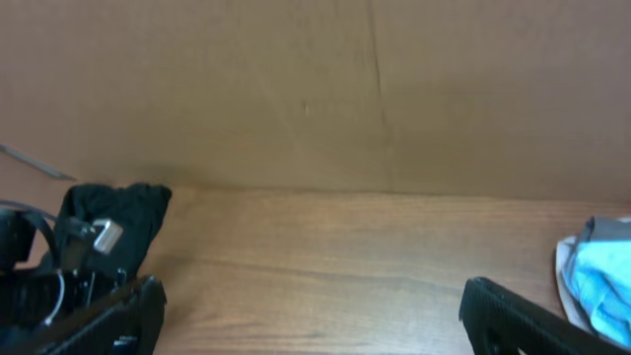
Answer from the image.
Prompt: How far is the pale blue cloth at column 596, row 271 displaced sideways from the gripper fingers? A rough figure will do.
Response: Right: 32 cm

Prompt: How far forward, along the gripper's axis, is the pale blue cloth at column 596, row 271 from the tips of the jaws? A rough figure will do.
Response: Roughly 21 cm

